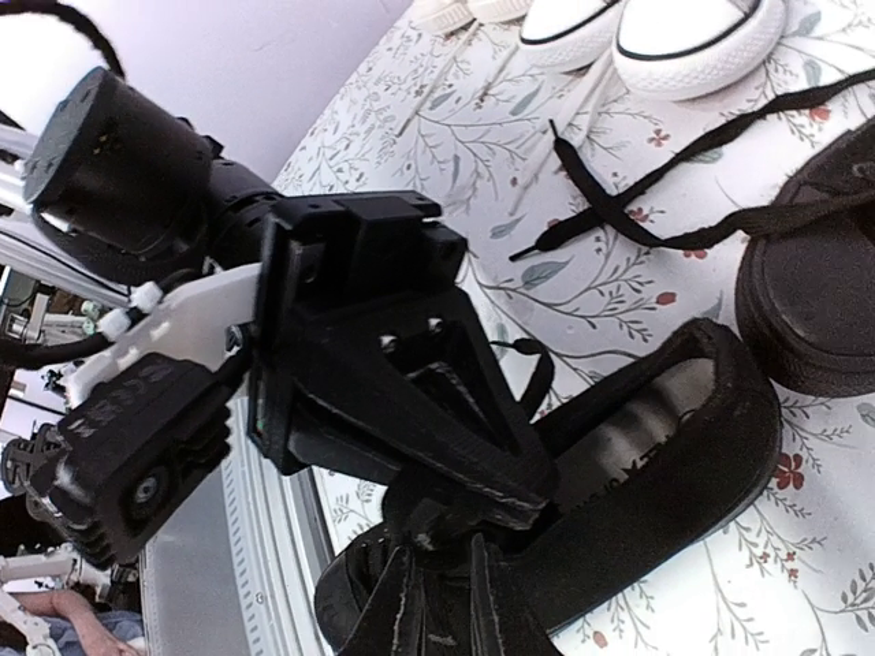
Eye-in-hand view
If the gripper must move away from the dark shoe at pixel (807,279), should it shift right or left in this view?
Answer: left
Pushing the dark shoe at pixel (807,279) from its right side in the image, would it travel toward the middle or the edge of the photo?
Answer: the middle
